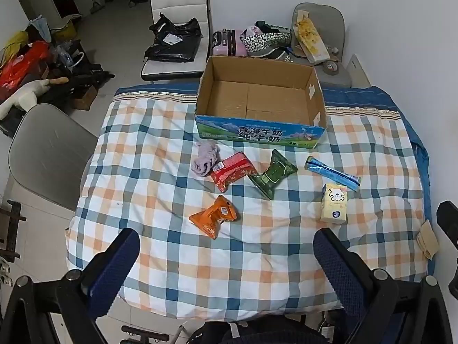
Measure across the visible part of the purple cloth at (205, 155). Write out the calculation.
Real size ≈ 8.7 cm
Edge pixels: (200, 175), (210, 141)
Size in pixels = √((210 - 200)² + (175 - 141)²) = 35 px
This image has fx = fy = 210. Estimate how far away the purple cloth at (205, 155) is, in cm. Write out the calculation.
Depth = focal length × real size / size in pixels = 210 × 8.7 / 35 = 52.2 cm
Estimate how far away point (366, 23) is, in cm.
80.9
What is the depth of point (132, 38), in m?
1.939
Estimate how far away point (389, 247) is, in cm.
37.9
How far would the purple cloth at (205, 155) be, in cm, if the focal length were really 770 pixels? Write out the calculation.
Depth = focal length × real size / size in pixels = 770 × 8.7 / 35 = 191.4 cm
